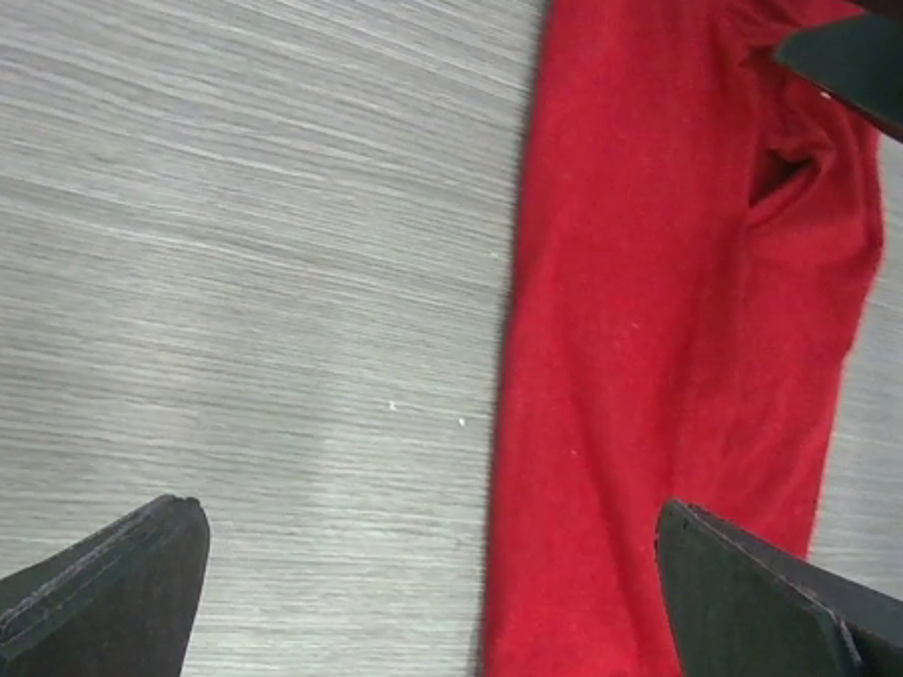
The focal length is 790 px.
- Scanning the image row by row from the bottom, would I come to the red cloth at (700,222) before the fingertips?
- No.
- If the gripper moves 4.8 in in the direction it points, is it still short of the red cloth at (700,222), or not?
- Yes.
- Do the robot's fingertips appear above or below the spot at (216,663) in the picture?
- Above.
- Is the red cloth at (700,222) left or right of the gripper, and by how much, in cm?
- Right: 13.4 cm.
